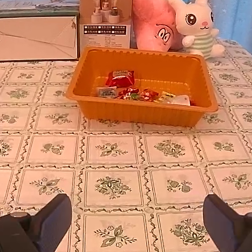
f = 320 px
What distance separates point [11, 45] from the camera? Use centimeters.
The camera is 77.0 cm from point [11, 45].
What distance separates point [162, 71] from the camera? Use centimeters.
The camera is 71.4 cm from point [162, 71].
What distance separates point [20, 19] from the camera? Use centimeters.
The camera is 73.4 cm from point [20, 19].
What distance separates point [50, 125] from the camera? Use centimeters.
The camera is 58.6 cm from point [50, 125].
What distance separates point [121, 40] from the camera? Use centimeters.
The camera is 81.2 cm from point [121, 40].
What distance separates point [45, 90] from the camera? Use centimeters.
The camera is 68.5 cm from point [45, 90].
